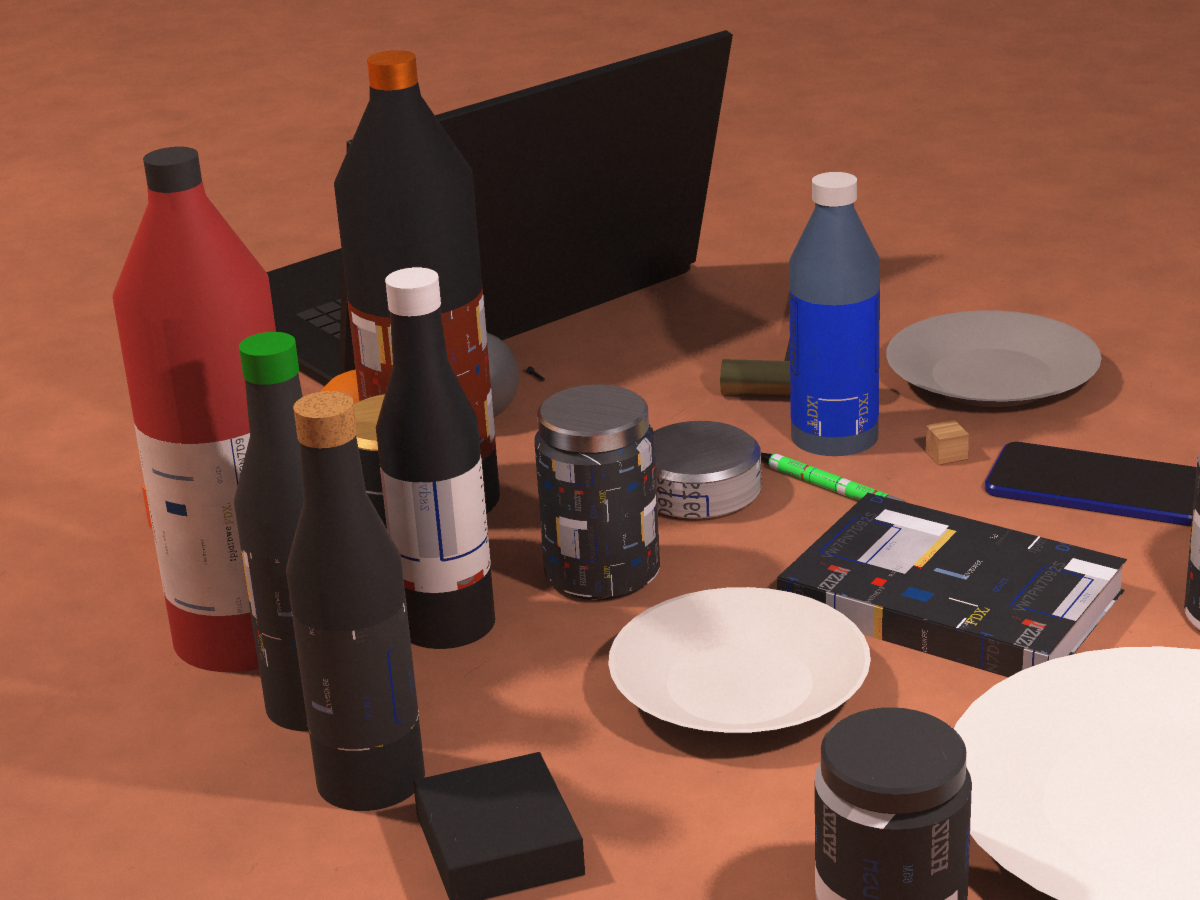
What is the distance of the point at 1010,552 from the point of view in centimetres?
129.8

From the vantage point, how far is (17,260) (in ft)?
6.137

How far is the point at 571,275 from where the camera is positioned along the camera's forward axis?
167.5 cm

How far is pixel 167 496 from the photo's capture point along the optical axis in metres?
1.219

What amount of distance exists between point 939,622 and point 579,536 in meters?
0.224

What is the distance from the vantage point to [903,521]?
1338 mm

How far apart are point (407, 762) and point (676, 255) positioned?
0.709 metres

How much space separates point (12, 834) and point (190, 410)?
9.84 inches

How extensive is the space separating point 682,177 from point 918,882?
0.815 metres

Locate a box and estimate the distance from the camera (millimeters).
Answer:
[498,828], 1081 millimeters

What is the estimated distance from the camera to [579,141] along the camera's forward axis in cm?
159.1

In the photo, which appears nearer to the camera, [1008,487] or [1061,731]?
[1061,731]

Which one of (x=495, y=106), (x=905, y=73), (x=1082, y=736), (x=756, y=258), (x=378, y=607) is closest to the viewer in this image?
(x=378, y=607)

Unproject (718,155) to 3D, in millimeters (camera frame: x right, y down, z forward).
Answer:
(113, -281, 2014)

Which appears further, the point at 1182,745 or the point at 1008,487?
the point at 1008,487

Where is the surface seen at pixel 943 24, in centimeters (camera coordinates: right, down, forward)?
(38.2, -47.3, 234.8)

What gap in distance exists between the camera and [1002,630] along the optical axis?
4.009ft

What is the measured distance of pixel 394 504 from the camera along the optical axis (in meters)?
1.241
